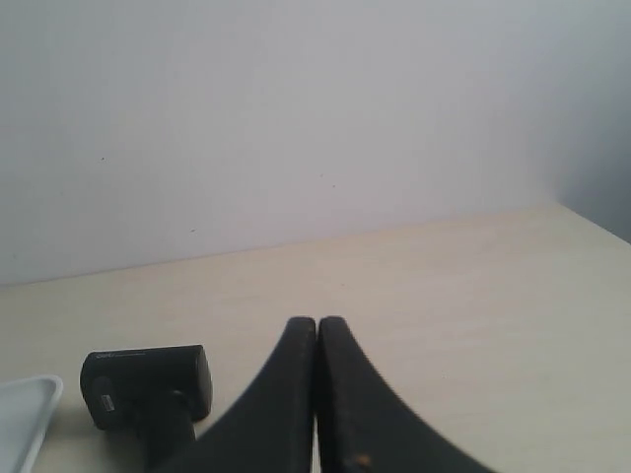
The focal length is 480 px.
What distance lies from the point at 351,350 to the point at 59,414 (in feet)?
1.522

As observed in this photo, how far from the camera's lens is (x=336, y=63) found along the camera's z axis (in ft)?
2.184

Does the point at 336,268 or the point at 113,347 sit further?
the point at 336,268

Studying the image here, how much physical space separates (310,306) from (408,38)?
37.9 cm

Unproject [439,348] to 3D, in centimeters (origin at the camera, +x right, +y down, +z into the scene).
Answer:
(12.4, 12.9, 48.3)

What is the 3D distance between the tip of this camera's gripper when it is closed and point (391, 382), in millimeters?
354

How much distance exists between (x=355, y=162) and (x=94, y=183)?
385 millimetres

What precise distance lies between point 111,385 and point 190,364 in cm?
6.2

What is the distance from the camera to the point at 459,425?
391 mm

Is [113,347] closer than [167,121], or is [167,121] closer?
[113,347]

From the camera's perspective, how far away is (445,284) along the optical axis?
595 millimetres

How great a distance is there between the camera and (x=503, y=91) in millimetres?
695

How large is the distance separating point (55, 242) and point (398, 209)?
0.533 m

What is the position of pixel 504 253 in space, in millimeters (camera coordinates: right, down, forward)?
(253, 48, 651)

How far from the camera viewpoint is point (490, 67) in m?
0.679

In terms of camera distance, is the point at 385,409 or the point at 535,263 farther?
the point at 535,263

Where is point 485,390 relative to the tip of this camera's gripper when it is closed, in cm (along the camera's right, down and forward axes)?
(14.6, 11.5, 30.2)

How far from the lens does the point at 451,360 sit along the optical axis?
465 millimetres

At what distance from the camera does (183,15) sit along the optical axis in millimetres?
629

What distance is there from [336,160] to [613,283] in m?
0.385

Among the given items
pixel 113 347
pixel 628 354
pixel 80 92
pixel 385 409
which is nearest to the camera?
pixel 385 409

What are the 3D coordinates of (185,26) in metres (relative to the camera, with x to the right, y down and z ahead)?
(-0.166, -0.249, 0.634)

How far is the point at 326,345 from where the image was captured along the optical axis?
0.100 m

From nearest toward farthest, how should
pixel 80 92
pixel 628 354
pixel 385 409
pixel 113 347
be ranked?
1. pixel 385 409
2. pixel 628 354
3. pixel 113 347
4. pixel 80 92

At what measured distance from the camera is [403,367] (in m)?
0.465

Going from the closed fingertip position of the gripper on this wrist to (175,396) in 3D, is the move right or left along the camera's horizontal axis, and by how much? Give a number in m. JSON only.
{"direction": "left", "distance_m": 0.111}

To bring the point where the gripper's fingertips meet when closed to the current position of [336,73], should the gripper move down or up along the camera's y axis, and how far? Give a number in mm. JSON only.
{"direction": "up", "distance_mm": 233}
